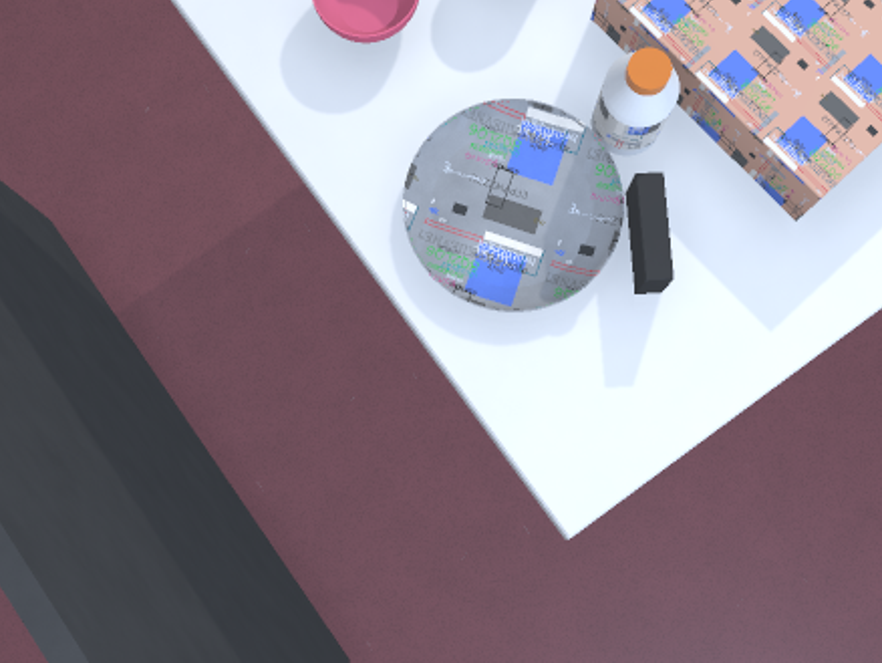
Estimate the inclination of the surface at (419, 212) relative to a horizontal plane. Roughly 29 degrees.
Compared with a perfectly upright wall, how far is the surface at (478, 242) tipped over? Roughly 90 degrees.
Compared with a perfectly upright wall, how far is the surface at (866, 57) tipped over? Roughly 90 degrees.
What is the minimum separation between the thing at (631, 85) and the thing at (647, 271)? Roughly 3cm.
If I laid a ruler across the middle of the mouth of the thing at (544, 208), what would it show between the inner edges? Roughly 16cm.
